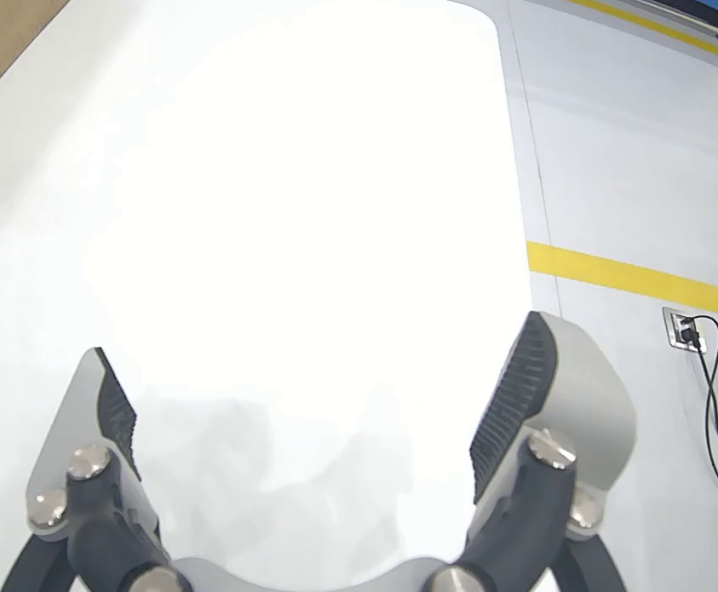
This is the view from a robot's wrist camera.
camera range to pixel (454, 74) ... 0.331 m
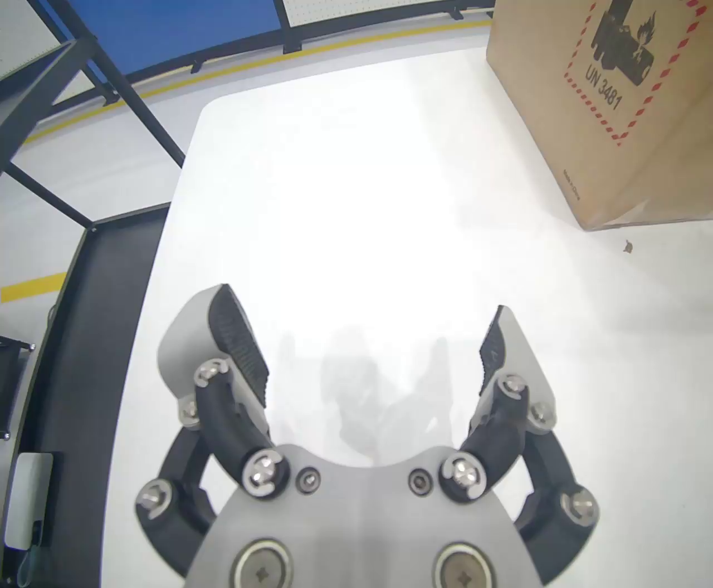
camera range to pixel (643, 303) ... 0.185 m
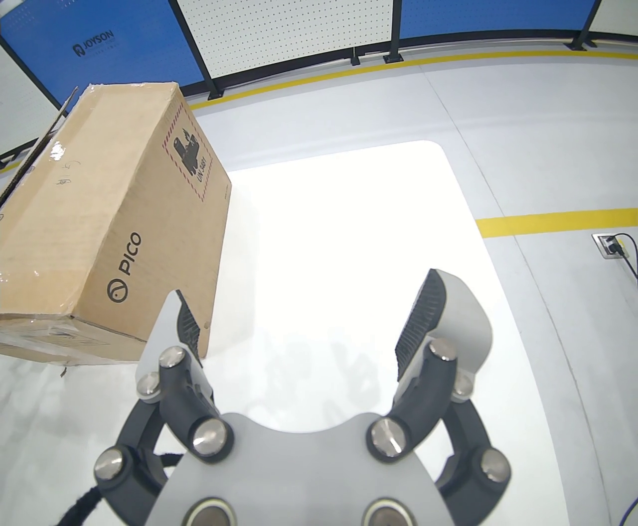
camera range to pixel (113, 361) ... 0.283 m
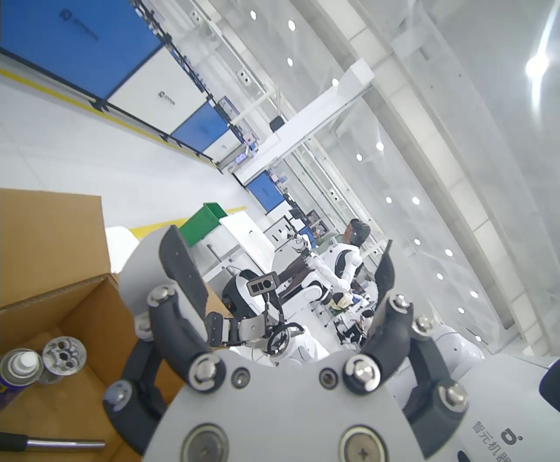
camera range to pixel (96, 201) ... 0.301 m
